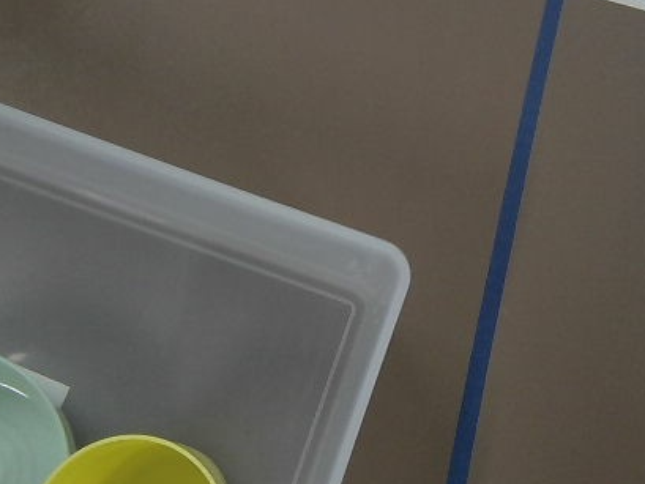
The distance separating the surface at (235, 16) and the surface at (248, 376) is roughly 20.1 cm.
In the comparison between the surface at (44, 398) and the surface at (21, 41), the closer to the camera is the surface at (44, 398).
As the crow flies, the surface at (618, 161) to the surface at (44, 398) is 32.3 cm.
From the viewpoint of this photo, the surface at (243, 358) is 38.4 cm away.
From where the picture was taken, the surface at (618, 161) is about 40.5 cm away.
